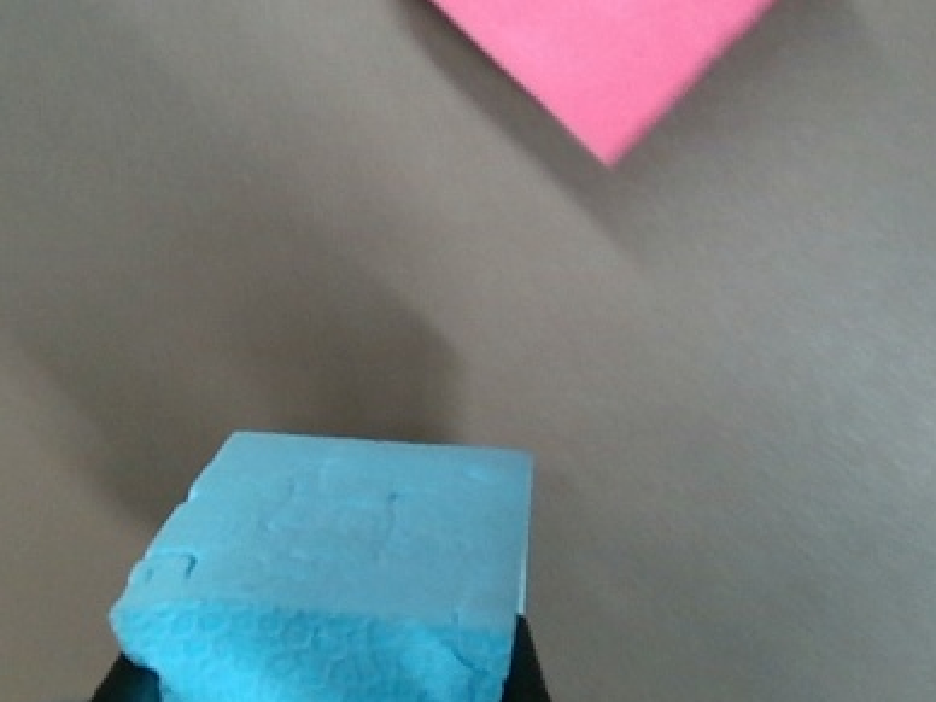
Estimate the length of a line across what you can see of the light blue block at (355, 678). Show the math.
Physical size: about 4.8 cm
Edge pixels: (149, 666), (501, 688)
Apparent size = sqrt((501 - 149)^2 + (688 - 666)^2) = 353 px
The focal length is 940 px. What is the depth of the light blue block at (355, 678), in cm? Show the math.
Distance = focal length * physical size / apparent size = 940 * 4.8 / 353 = 12.8 cm
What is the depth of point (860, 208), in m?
0.191
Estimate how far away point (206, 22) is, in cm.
19.4
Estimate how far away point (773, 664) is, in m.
0.221
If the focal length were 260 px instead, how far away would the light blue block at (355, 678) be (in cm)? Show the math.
Distance = focal length * physical size / apparent size = 260 * 4.8 / 353 = 3.5 cm
